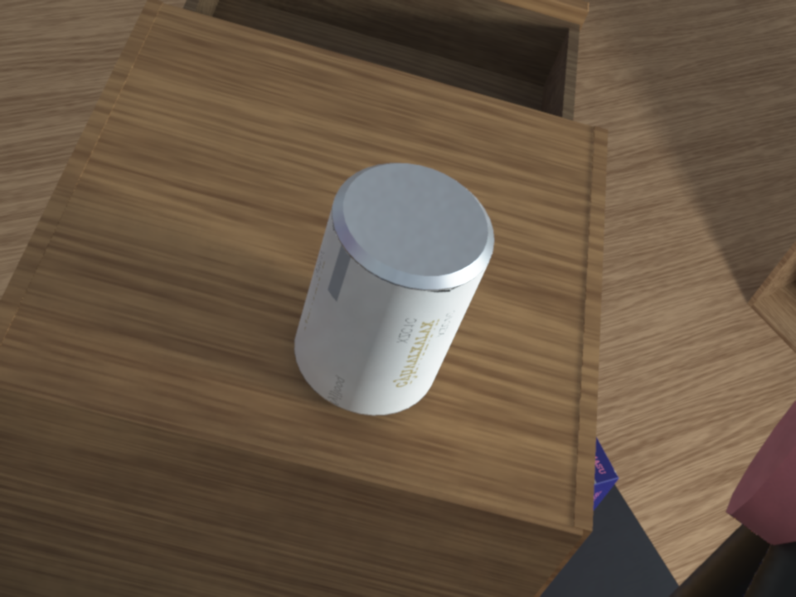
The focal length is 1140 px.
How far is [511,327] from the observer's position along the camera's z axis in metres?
0.620

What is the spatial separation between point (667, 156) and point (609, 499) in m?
1.674

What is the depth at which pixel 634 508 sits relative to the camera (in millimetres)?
2011

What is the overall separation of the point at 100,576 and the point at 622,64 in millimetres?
2380

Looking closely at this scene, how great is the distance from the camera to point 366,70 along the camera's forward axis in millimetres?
724

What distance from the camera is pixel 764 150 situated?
2.730 metres

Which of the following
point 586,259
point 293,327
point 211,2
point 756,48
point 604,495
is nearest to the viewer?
point 293,327

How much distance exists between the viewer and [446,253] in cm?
49.2

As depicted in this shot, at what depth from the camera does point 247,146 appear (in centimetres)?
65.8

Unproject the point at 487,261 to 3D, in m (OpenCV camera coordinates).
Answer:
(0.039, -0.016, 0.499)

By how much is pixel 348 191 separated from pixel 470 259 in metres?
0.062

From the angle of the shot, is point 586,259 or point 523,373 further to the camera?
point 586,259

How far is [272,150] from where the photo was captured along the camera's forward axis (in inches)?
25.99

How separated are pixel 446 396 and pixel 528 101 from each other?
363mm

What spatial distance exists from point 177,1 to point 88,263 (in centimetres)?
211.1

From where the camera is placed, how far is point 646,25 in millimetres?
2934

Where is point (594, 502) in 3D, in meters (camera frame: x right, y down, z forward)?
(0.164, 0.170, 0.946)

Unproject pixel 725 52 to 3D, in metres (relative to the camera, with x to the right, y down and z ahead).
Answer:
(0.848, -0.637, 2.942)

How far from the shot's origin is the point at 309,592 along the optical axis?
2.105 ft

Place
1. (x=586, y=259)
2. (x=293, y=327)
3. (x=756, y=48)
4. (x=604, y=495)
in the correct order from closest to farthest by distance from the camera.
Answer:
(x=293, y=327) < (x=586, y=259) < (x=604, y=495) < (x=756, y=48)

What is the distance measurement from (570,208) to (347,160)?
13.9 cm

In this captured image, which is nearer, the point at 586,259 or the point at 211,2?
the point at 586,259
